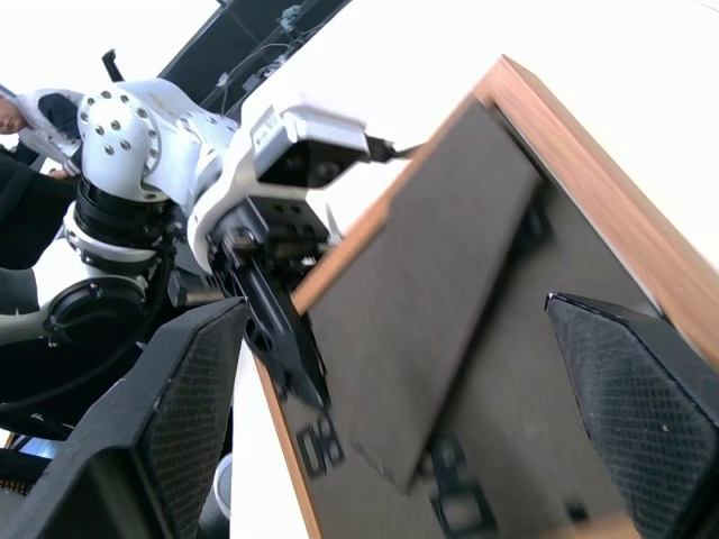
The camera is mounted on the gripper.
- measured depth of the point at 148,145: 25 centimeters.
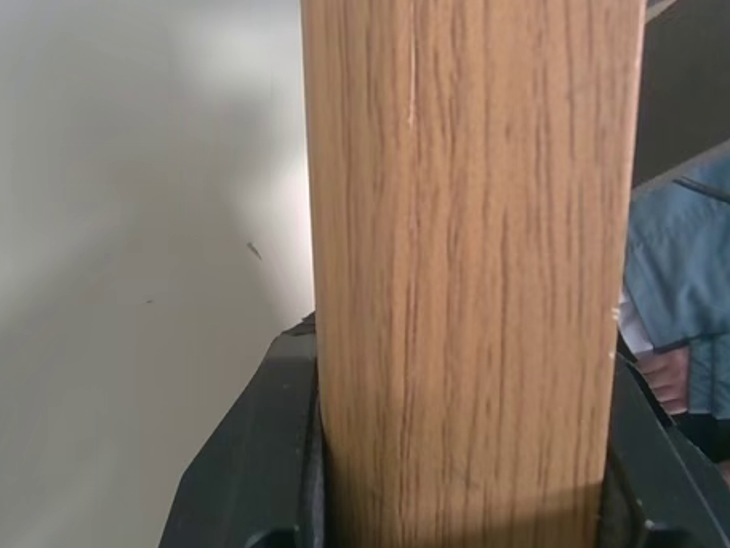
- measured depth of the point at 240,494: 6 centimeters.
